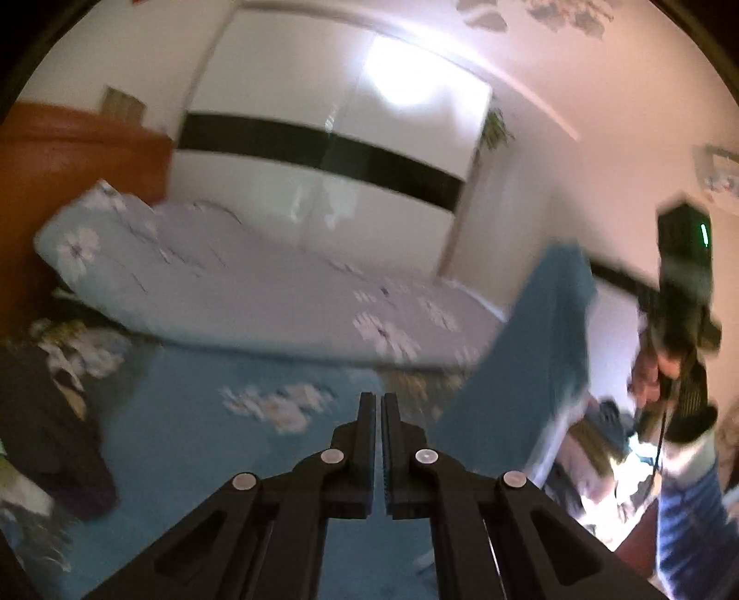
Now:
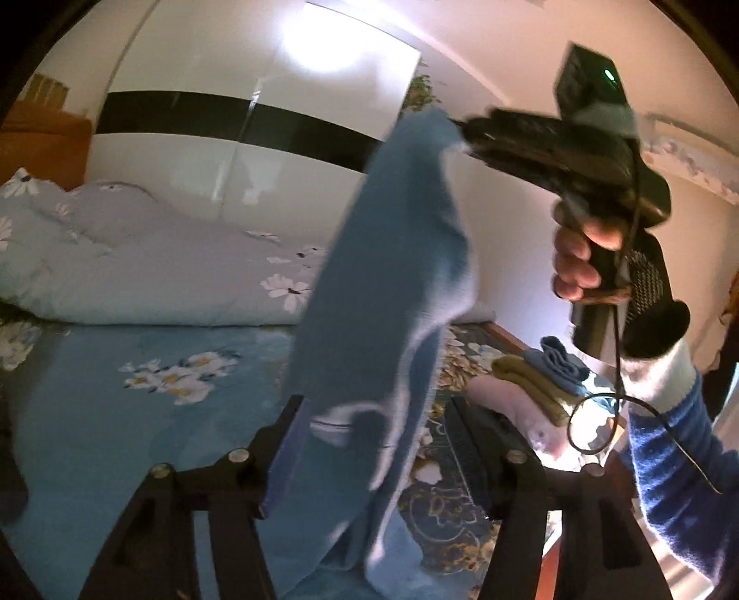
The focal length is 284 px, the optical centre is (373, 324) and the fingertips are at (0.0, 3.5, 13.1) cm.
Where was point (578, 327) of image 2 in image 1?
[638, 421]
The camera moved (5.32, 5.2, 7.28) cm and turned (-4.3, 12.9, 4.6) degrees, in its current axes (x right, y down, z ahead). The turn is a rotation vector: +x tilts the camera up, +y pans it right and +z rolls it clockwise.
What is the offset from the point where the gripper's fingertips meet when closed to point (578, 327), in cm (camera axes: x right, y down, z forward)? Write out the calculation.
Same point in image 1: (638, 421)
Lens distortion: too large to triangulate
Depth: about 15.6 cm
Right of the camera: about 13.9 cm
Down from the camera: about 0.2 cm
From the fingertips = (right, down, depth) - fingertips = (13.9, 0.2, 15.6) - (0.0, 3.5, 13.1) = (13.9, -3.3, 2.5) cm
Would the fingertips close on that exact spot? no
